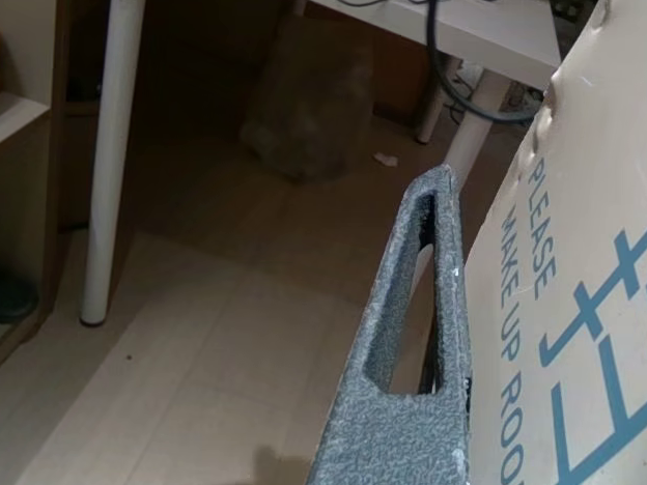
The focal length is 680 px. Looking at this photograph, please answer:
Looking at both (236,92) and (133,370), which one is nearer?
(133,370)

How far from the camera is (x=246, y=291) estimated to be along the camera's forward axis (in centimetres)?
136.2

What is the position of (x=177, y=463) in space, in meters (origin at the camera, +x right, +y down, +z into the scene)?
(-0.210, 0.329, 1.064)

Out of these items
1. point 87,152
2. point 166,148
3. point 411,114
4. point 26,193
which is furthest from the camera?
point 411,114

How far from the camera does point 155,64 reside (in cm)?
189.4

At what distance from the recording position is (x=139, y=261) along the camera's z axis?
1347mm

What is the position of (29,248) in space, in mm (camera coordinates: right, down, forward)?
(-430, 7, 1091)

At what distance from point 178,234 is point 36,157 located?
1.521 feet

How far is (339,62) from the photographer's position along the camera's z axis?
61.88 inches

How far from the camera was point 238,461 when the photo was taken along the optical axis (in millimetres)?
1090

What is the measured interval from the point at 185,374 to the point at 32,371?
0.731ft

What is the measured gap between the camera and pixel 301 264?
147.1cm

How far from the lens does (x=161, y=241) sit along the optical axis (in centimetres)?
140.0

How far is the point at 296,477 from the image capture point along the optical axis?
1093 mm

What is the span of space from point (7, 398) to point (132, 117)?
80.5cm

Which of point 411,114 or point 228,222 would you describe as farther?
point 411,114

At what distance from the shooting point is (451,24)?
29.63 inches

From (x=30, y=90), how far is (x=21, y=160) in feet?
0.362

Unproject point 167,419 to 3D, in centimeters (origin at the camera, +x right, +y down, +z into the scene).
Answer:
(-23.6, 27.4, 111.5)

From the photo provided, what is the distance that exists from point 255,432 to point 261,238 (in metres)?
0.476

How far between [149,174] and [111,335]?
1.493ft

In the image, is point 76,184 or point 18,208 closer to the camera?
point 18,208

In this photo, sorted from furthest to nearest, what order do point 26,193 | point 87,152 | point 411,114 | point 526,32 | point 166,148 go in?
point 411,114 → point 166,148 → point 87,152 → point 26,193 → point 526,32
